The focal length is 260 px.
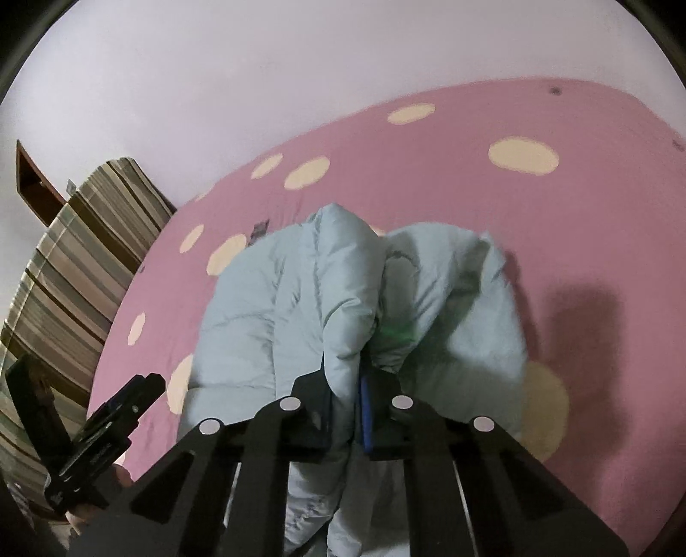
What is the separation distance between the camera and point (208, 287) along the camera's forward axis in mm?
463

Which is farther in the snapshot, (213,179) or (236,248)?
(213,179)

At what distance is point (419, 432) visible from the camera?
0.211ft

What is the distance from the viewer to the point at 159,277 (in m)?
0.656

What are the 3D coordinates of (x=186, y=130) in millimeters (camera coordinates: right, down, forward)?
(-498, -495, 616)

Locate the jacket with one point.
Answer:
(299, 308)

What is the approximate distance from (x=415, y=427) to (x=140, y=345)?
0.692 metres

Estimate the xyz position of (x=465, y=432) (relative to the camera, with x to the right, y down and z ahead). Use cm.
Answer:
(3.7, 4.4, 6.6)

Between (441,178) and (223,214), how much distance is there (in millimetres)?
551

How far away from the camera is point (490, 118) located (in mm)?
374

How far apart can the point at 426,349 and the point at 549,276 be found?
6.09 inches

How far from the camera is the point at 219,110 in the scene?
56.5 centimetres

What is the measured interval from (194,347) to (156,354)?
153 millimetres

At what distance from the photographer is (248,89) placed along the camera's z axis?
515 millimetres

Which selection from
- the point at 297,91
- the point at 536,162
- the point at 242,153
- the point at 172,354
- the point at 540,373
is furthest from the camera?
the point at 242,153

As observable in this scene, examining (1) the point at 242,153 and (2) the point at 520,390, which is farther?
(1) the point at 242,153

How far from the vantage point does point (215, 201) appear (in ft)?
2.458

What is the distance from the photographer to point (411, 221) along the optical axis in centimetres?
32.0
